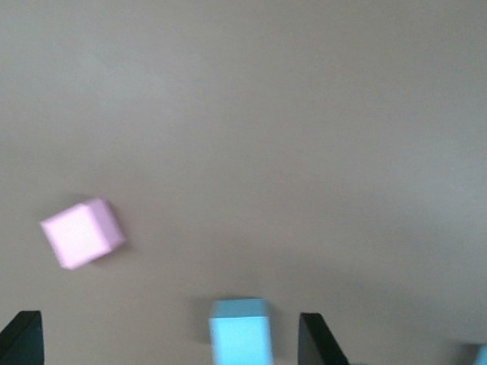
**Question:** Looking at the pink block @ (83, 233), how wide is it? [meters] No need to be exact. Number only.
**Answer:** 0.08

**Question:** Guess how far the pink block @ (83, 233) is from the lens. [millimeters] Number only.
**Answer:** 517

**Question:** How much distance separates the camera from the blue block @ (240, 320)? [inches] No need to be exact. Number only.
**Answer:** 20

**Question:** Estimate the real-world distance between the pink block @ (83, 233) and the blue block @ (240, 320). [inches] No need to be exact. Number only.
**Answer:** 8

